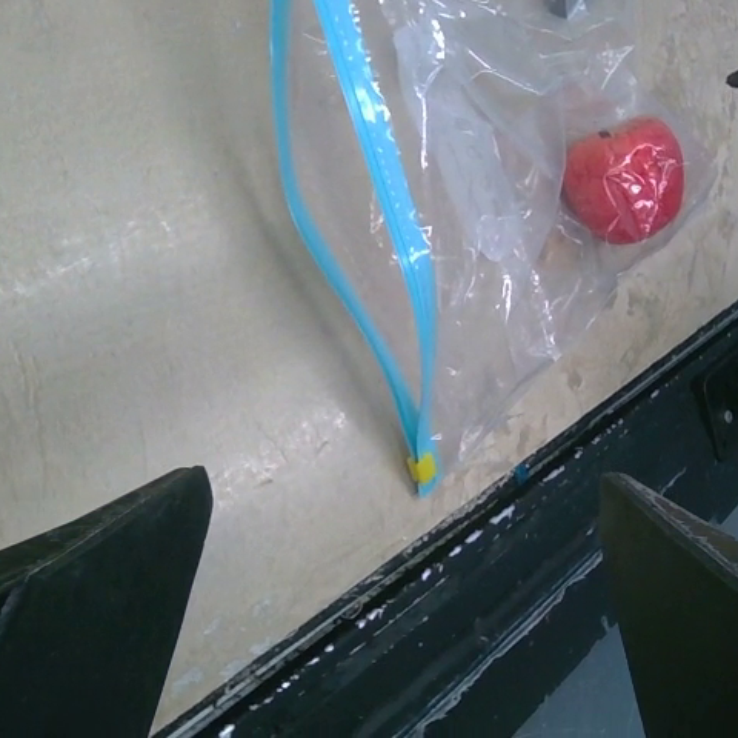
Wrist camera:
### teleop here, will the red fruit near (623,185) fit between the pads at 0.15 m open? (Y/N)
Y

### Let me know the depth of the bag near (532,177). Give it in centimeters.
around 37.5 cm

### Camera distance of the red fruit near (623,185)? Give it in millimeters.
around 353 mm

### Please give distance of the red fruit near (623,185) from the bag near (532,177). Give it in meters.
around 0.051 m

